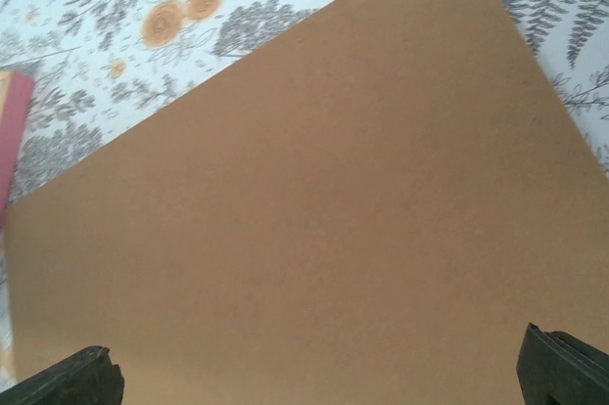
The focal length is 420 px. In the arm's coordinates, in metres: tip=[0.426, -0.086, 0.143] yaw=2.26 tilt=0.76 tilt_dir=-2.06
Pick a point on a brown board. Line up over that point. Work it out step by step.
Brown board: pixel (307, 248)
Where the gripper would land: (411, 345)
Gap right in the image ~ -0.055 m
Gap up in the image ~ 0.053 m
Image right, in the arm's axes = (cos(yaw), sin(yaw)) = (cos(2.26), sin(2.26)) = (-0.636, 0.772)
Image up, in the arm's axes = (-sin(yaw), cos(yaw)) = (-0.772, -0.636)
Move = gap right * image right + gap up * image up = -0.055 * (-0.636, 0.772) + 0.053 * (-0.772, -0.636) = (-0.006, -0.076) m
Target = tip + move = (0.426, -0.086) + (-0.006, -0.076) = (0.420, -0.162) m
Distance to move = sqrt((-0.006)**2 + (-0.076)**2) = 0.076 m
Lined up to begin with (within 0.02 m)? 0.076 >= 0.02, so no
